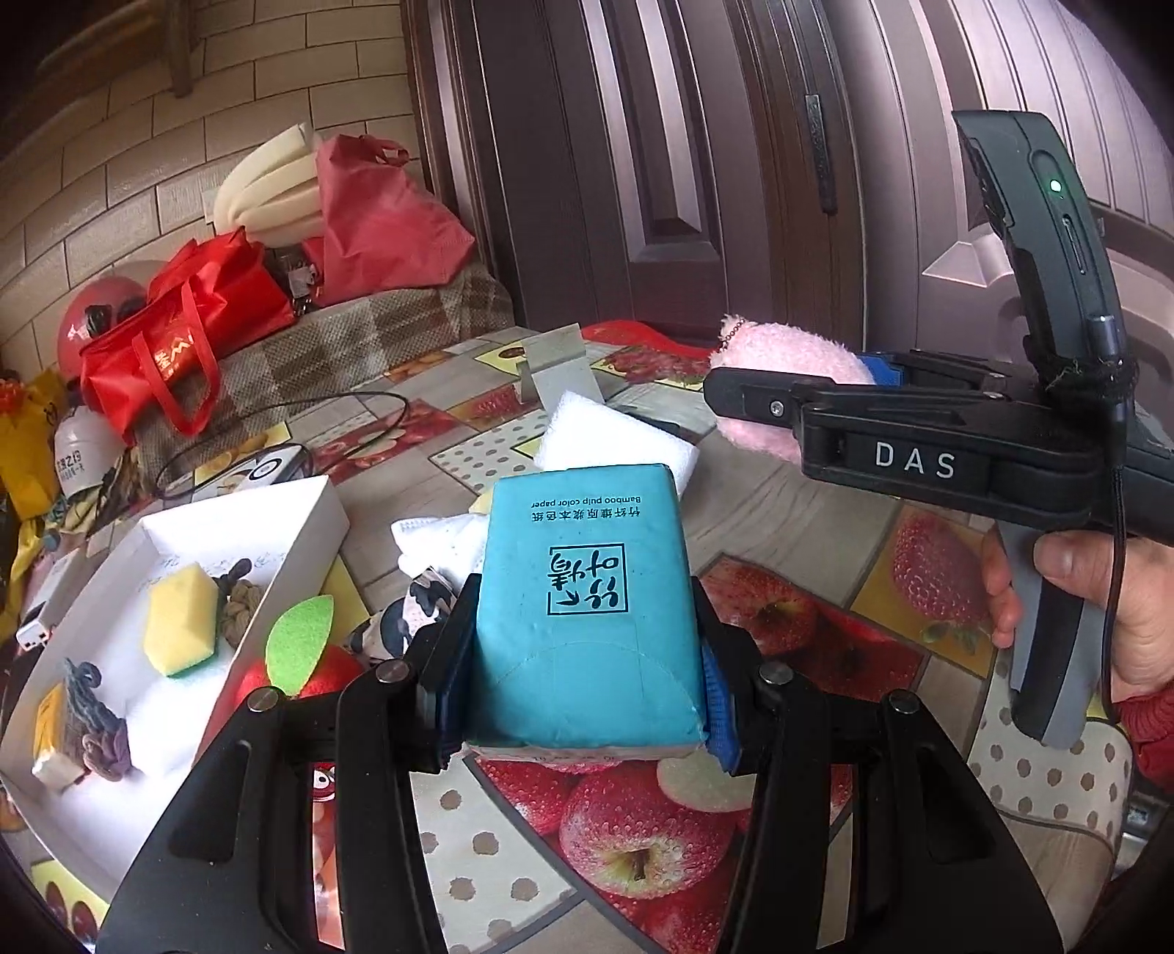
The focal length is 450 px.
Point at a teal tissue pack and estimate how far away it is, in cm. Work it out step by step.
Pixel: (582, 609)
Edge pixels: (477, 612), (692, 610)
Size in pixels = √((692 − 477)² + (612 − 610)²) = 215 px
Physical size ≈ 4.7 cm
Distance from the camera = focal length × physical size / size in pixels = 450 × 4.7 / 215 = 9.8 cm
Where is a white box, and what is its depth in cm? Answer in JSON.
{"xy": [243, 529], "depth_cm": 28.4}
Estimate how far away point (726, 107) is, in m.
0.465
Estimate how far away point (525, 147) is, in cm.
68.5
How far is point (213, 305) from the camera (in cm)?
47.5
